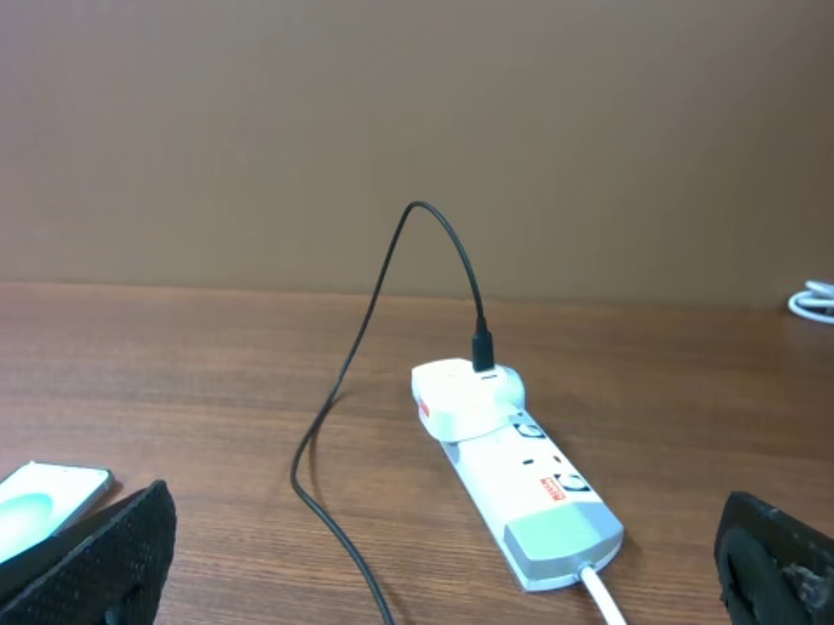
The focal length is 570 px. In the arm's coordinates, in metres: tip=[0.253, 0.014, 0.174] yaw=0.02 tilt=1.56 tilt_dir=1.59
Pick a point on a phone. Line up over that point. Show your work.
Phone: pixel (44, 495)
Going straight down, the gripper lands: below the picture
Error right in the picture ≈ -0.251 m
Error up in the picture ≈ 0.194 m
Picture right, in the arm's axes = (cos(yaw), sin(yaw)) = (cos(0.02), sin(0.02)) = (1.000, 0.020)
Picture up, in the arm's axes = (-sin(yaw), cos(yaw)) = (-0.020, 1.000)
Move = error right * picture right + error up * picture up = -0.251 * (1.000, 0.020) + 0.194 * (-0.020, 1.000) = (-0.255, 0.189) m
Target = tip + move = (0.253, 0.014) + (-0.255, 0.189) = (-0.002, 0.203) m
Distance to move = sqrt((-0.255)^2 + 0.189^2) = 0.317 m
Already lined up (within 0.02 m)? 0.317 >= 0.02, so no
